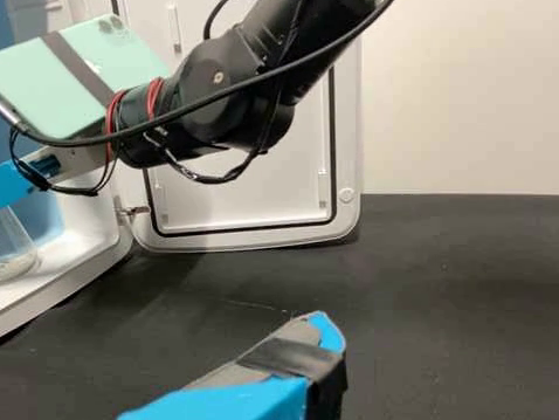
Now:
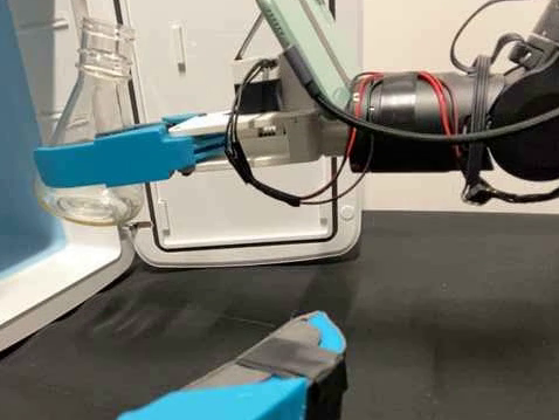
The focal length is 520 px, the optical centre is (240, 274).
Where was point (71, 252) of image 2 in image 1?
[70, 237]
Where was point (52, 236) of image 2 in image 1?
[49, 223]
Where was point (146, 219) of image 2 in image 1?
[144, 204]
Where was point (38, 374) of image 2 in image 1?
[39, 360]
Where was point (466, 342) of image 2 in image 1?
[467, 322]
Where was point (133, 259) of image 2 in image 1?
[132, 244]
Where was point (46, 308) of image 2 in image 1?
[45, 294]
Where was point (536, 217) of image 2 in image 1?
[534, 198]
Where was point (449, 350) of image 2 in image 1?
[450, 330]
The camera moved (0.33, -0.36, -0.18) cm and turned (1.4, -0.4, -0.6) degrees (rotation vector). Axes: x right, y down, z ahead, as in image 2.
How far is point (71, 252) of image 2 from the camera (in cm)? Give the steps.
In image 1: (70, 237)
Lens distortion: small
With the camera's turn undone = (70, 237) rotated by (-1.4, 0.4, 0.6) degrees = (75, 248)
Parallax in x = 75 - 71 = 4 px, too small to triangulate
Depth ≈ 64.8 cm
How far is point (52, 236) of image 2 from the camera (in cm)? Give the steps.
In image 1: (49, 223)
Lens distortion: small
With the camera's turn undone = (49, 223) rotated by (-1.4, 0.4, 0.6) degrees = (54, 234)
Parallax in x = 54 - 52 = 2 px, too small to triangulate
Depth ≈ 67.0 cm
